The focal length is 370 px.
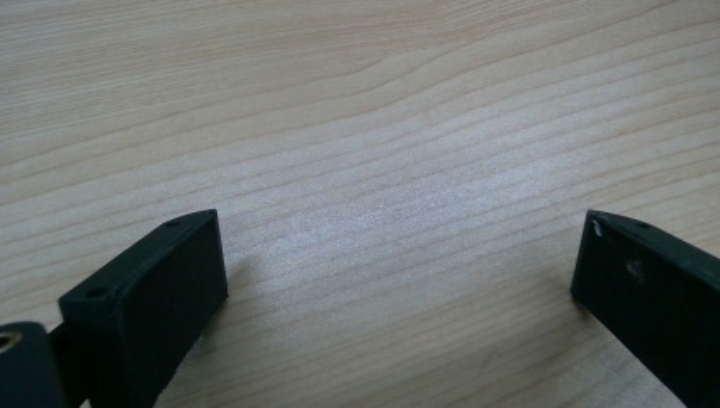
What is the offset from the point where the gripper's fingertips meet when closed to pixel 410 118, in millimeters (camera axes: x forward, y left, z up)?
(8, -7, 36)

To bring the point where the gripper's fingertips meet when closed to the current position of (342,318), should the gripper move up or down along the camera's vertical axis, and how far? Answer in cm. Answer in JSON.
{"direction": "down", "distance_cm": 2.1}

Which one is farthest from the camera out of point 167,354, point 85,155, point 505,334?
point 85,155

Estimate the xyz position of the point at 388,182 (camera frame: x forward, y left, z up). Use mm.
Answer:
(111, -8, 7)

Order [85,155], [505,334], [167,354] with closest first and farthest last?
[167,354] < [505,334] < [85,155]

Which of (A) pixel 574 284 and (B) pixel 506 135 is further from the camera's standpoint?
(B) pixel 506 135

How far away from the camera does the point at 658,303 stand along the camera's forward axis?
0.07 meters

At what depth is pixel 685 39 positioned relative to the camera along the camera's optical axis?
0.451ft

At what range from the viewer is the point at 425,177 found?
11.2 centimetres

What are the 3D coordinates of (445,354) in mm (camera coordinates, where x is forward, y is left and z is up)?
(90, -21, -36)

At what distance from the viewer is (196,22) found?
5.62 inches

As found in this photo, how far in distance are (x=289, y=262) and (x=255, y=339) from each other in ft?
0.07

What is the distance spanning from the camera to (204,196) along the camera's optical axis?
0.357 ft

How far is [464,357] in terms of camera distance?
8.9 cm

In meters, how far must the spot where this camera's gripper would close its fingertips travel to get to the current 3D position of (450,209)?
0.02

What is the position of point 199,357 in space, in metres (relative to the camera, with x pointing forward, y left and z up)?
(0.089, 0.039, -0.037)

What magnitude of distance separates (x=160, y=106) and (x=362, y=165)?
0.07m

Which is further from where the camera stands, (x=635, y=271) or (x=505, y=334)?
(x=505, y=334)

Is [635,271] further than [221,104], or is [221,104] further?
[221,104]

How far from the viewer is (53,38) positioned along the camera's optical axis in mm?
139

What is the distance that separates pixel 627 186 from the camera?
0.11 metres

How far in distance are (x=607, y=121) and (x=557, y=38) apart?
40mm

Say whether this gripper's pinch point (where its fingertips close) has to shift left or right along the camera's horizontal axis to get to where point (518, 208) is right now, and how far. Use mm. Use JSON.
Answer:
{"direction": "right", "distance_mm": 36}

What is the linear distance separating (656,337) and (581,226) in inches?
1.72

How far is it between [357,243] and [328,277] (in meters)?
0.01

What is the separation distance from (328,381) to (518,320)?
50 mm

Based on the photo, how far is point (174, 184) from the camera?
0.11 meters
